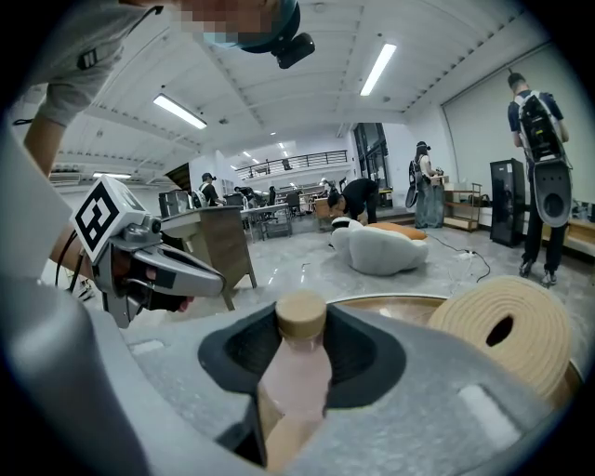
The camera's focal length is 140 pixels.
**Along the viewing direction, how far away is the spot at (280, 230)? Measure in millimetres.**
The spot at (280, 230) lies at roughly 3598 millimetres from the camera.

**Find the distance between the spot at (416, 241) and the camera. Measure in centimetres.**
The z-distance from the camera to the spot at (416, 241) is 92.2 centimetres.

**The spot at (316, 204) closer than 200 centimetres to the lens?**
no

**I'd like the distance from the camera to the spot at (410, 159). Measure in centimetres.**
The estimated depth of the spot at (410, 159) from the camera is 316.4 centimetres.

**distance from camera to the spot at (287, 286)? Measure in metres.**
The spot at (287, 286) is at a depth of 1.255 metres.

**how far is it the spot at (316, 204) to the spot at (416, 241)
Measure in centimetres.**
Taking depth into account, the spot at (316, 204) and the spot at (416, 241) are 253.8 centimetres apart.

